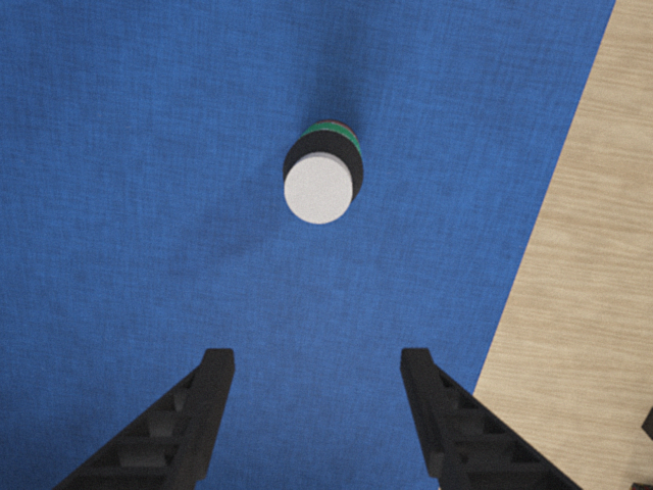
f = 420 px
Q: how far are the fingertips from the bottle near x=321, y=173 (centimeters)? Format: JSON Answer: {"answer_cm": 10.3}
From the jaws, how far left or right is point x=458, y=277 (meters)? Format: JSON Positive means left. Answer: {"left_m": -0.109}
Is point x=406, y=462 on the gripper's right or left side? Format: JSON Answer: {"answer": "right"}
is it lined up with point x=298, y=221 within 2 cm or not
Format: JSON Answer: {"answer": false}
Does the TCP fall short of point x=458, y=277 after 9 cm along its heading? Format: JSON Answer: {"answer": true}
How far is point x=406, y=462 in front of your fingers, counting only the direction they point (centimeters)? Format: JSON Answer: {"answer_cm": 20.9}
